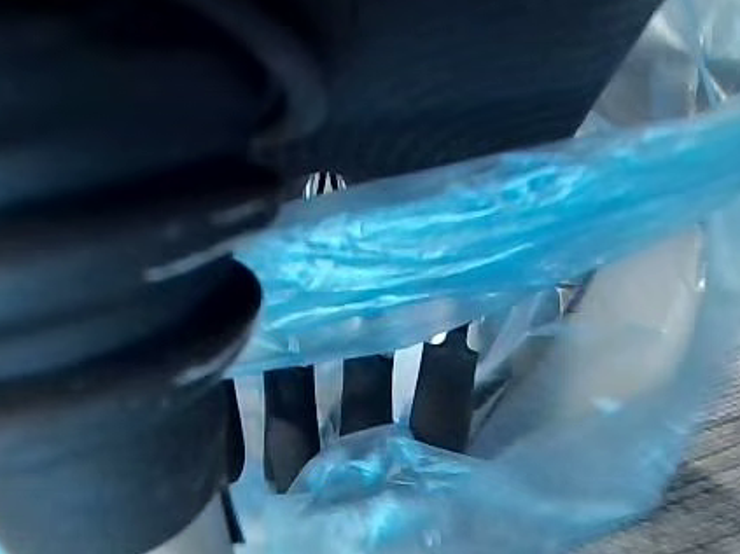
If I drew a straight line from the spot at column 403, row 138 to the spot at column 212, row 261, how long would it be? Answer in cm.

Around 3.1 cm.

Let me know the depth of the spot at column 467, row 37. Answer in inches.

About 2.3 in from the camera.

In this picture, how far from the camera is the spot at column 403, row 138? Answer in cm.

7.6 cm, roughly.

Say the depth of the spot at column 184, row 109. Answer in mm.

Looks like 51 mm.

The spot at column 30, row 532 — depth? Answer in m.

0.090 m, roughly.

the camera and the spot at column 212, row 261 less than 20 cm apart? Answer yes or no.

Yes

